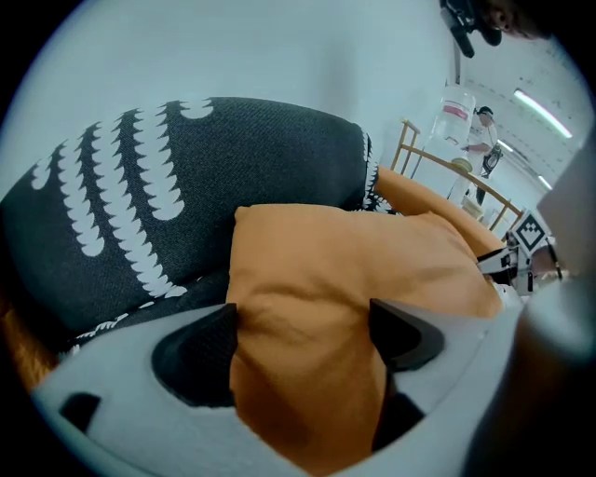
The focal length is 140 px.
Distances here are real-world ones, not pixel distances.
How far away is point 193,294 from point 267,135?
0.291 meters

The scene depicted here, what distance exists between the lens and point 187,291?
0.189 m

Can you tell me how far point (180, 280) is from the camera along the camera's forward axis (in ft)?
0.605

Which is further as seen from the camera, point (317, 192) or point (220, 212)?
point (317, 192)

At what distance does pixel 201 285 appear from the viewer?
19.8cm

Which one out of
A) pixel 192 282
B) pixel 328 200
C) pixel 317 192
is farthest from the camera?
pixel 328 200

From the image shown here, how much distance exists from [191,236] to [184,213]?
0.035m

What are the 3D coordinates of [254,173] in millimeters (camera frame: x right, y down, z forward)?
(-74, -98, 207)

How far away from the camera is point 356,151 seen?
35.8cm

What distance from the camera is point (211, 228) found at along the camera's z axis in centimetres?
19.4

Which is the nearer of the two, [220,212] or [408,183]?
[220,212]

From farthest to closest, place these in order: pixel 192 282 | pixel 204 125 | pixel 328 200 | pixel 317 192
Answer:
pixel 328 200 > pixel 317 192 > pixel 192 282 > pixel 204 125

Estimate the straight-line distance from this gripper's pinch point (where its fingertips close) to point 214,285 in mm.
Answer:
180

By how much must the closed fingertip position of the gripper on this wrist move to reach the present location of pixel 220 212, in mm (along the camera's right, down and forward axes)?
(-131, -87, 84)

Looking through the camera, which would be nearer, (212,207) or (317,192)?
(212,207)

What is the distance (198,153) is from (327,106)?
0.346 m

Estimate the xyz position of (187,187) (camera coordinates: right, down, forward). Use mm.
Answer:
(-150, -63, 151)

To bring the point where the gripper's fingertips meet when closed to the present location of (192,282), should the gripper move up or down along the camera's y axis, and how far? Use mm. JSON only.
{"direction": "down", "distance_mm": 29}

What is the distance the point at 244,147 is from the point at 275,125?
2.84 inches

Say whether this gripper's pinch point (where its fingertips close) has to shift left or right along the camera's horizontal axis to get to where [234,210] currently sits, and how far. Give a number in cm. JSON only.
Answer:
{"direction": "left", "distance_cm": 11.4}

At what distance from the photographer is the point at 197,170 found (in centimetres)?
15.2

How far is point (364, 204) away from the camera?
445 mm

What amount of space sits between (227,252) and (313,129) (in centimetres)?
29.8

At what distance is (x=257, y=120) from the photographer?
0.182m

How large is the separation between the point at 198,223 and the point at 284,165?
6.74 inches

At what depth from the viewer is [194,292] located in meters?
0.190

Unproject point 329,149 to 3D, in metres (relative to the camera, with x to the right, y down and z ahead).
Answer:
(0.066, -0.199, 0.293)
